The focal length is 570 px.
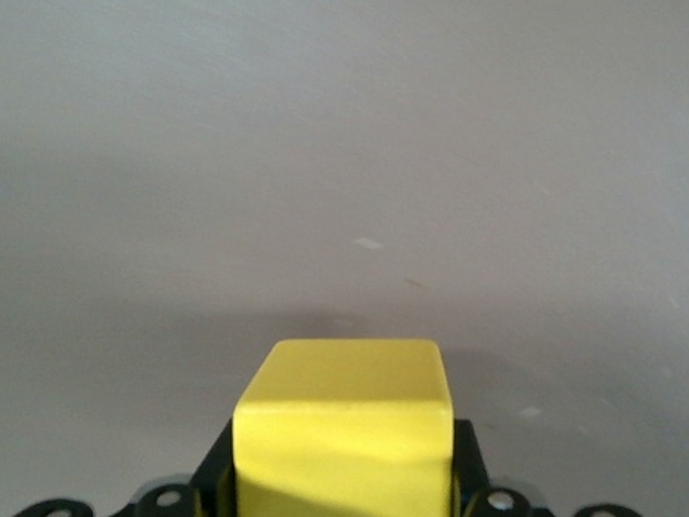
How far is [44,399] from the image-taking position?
0.235 metres

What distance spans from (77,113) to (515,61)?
162 mm

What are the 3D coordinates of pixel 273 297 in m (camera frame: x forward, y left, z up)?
(0.220, 0.026, -0.015)

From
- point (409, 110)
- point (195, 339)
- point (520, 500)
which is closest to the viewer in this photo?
point (520, 500)

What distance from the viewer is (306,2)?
8.00 inches

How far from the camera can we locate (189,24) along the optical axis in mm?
209

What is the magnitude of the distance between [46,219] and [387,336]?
13.6 cm

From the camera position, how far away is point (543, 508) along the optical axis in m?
0.114

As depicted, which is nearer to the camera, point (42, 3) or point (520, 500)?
point (520, 500)

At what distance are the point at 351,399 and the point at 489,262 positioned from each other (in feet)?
0.319

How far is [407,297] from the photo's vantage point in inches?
8.43

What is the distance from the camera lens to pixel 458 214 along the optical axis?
0.682 feet

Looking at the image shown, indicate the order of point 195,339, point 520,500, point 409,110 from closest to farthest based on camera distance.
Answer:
point 520,500 < point 409,110 < point 195,339

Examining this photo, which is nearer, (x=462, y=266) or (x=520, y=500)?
(x=520, y=500)

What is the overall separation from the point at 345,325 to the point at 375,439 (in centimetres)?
8.9

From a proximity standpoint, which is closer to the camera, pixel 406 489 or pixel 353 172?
pixel 406 489

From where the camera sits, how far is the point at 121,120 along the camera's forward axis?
0.709 feet

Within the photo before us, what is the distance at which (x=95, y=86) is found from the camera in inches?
8.48

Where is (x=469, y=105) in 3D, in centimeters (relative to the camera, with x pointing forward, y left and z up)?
(20.2, -4.5, 5.5)

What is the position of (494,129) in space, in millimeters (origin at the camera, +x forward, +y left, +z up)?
(202, -55, 47)

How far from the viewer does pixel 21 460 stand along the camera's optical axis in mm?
240

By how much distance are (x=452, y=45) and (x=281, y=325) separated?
0.121 meters

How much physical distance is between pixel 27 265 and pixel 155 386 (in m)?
0.067
